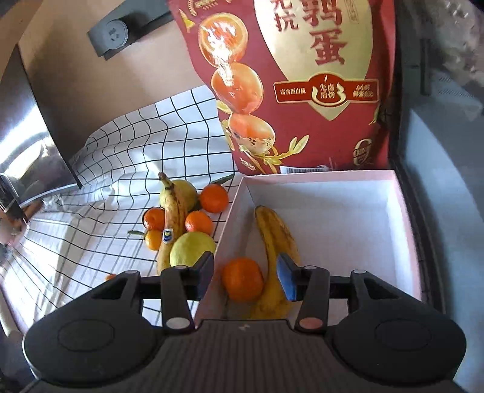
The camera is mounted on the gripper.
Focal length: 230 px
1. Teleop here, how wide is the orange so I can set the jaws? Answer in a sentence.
The orange is roughly 44 mm across.
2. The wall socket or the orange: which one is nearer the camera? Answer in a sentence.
In the comparison between the wall socket and the orange, the closer to the camera is the orange.
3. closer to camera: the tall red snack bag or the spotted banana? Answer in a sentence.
Between the spotted banana and the tall red snack bag, the nearer to the camera turns out to be the tall red snack bag.
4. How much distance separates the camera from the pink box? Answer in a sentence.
The depth of the pink box is 246 mm.
